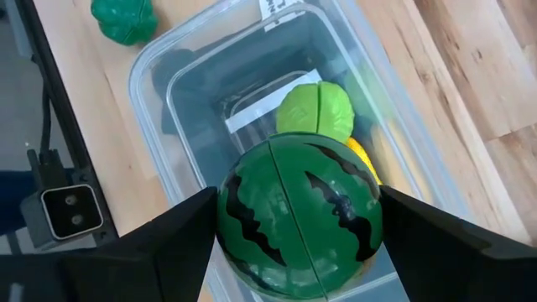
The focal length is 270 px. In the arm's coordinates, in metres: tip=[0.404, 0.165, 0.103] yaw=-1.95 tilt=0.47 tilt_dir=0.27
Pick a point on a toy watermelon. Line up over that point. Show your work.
Toy watermelon: at (299, 234)
Where the gripper would land: (300, 198)
Gap right in the picture ≈ 0.005 m
Gap up in the picture ≈ -0.005 m
Picture right, in the arm's axes = (cos(yaw), sin(yaw)) = (cos(-1.95), sin(-1.95)) = (-0.370, -0.929)
Picture up, in the arm's axes = (-sin(yaw), cos(yaw)) = (0.929, -0.370)
Move = gap right × picture right + gap up × picture up = 0.005 × (-0.370, -0.929) + (-0.005) × (0.929, -0.370) = (-0.006, -0.003) m
New position = tip + move = (0.404, 0.165) + (-0.006, -0.003) = (0.398, 0.162) m
Distance to move = √((-0.006)² + (-0.003)²) = 0.007 m
Lined up to begin with (within 0.02 m)? 0.007 < 0.02, so yes
